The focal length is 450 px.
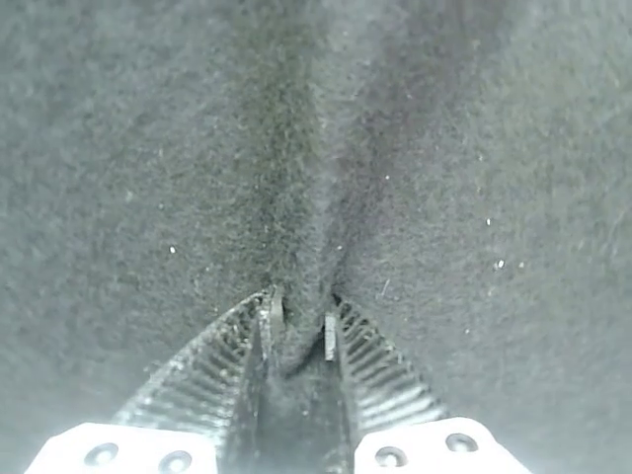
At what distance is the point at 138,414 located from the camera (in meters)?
0.088

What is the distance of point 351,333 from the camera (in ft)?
0.371

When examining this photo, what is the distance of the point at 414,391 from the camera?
0.317ft

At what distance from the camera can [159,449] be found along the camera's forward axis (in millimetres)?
76

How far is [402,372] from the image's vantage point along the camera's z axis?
10.1 centimetres

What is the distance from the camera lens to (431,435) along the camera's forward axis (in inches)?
3.22
